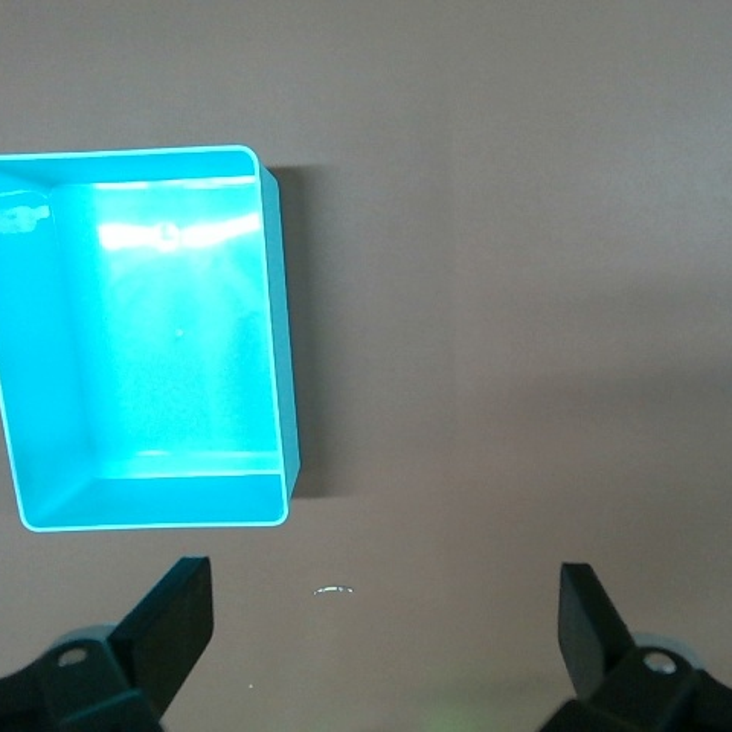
Question: How far in the gripper's pointing direction does the bin seen at (276, 351) lie beyond the fingertips? Measure in cm. Leave out the unit.
Answer: 36.0

Question: Which direction, left or right, aligns the end effector with the bin seen at (276, 351)?
Answer: left

Question: Up or down in my own frame, to aim at the bin seen at (276, 351)?
Answer: up

